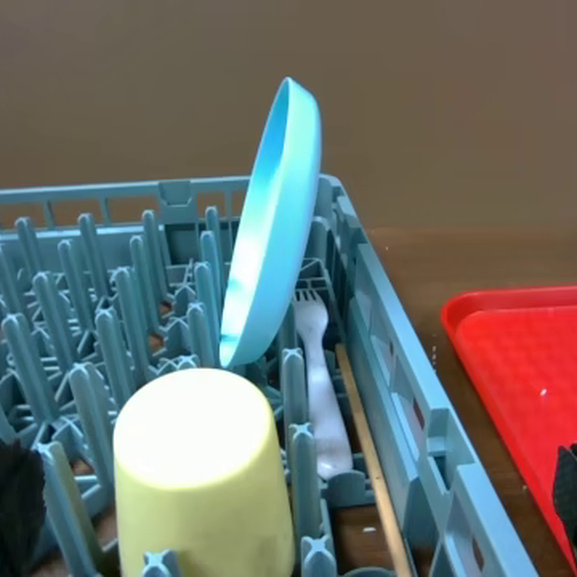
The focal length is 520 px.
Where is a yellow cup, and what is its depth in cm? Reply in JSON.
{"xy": [201, 496], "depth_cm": 16.7}
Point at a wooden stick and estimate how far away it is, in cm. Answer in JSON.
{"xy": [390, 528], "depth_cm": 24.9}
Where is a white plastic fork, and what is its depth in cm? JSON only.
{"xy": [308, 306], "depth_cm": 36.7}
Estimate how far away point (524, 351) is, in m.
0.40
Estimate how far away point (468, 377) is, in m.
0.38
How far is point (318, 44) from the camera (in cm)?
53.0
